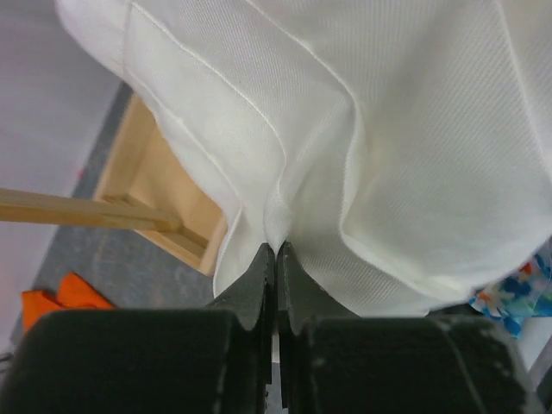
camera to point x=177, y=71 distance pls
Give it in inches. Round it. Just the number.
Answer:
7
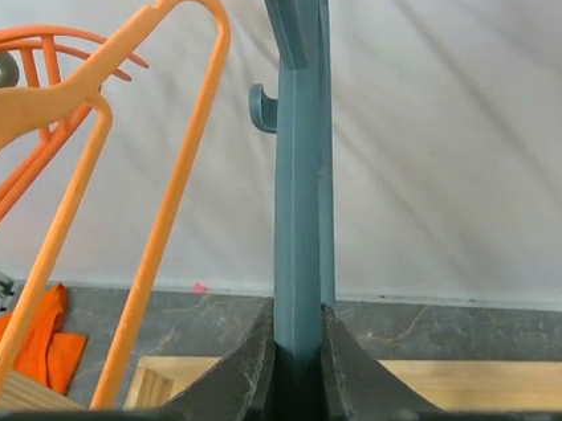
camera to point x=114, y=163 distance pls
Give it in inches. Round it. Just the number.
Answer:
22
